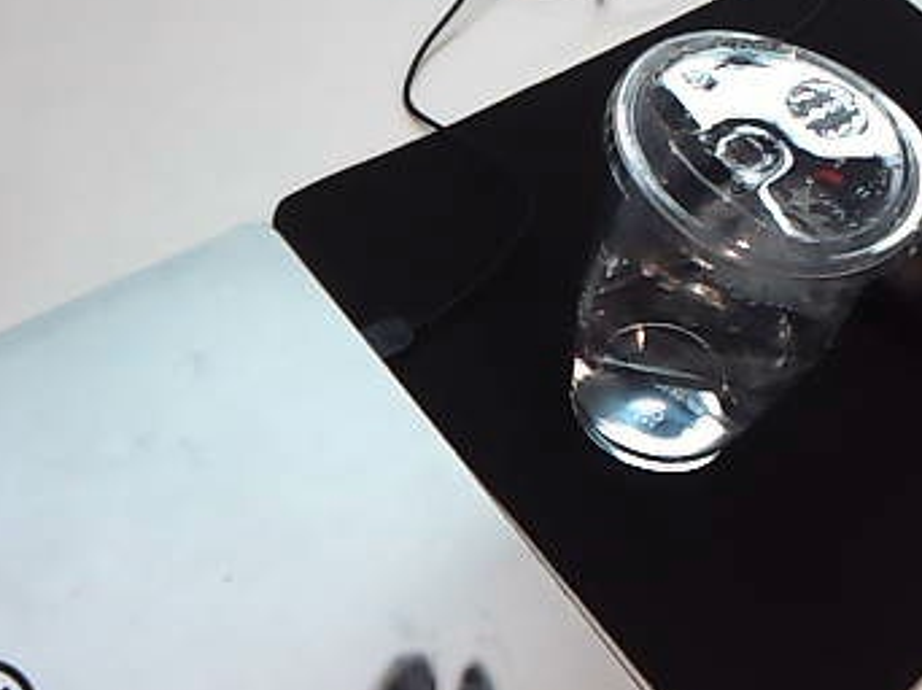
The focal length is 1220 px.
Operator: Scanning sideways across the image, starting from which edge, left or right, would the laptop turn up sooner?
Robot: Left
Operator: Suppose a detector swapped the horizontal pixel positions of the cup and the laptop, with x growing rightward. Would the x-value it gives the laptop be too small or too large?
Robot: Too large
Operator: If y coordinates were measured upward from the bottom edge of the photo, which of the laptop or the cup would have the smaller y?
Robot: The laptop
